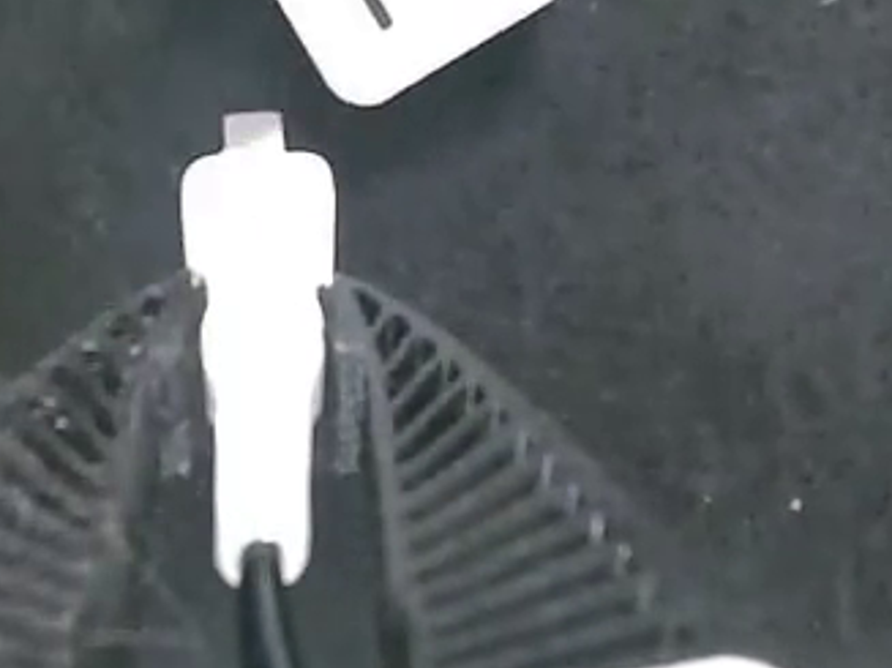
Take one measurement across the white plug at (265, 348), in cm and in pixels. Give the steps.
Physical size ≈ 1.2 cm
Edge pixels: (203, 348), (323, 348)
Size in the image = 323 - 203 = 120 px
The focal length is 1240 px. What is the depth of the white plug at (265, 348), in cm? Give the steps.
Depth = focal length × physical size / size in the image = 1240 × 1.2 / 120 = 12.4 cm
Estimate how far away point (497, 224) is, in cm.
15.7
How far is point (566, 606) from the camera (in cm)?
8.6
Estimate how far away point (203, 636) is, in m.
0.165
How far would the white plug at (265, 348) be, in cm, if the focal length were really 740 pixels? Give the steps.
Depth = focal length × physical size / size in the image = 740 × 1.2 / 120 = 7.4 cm
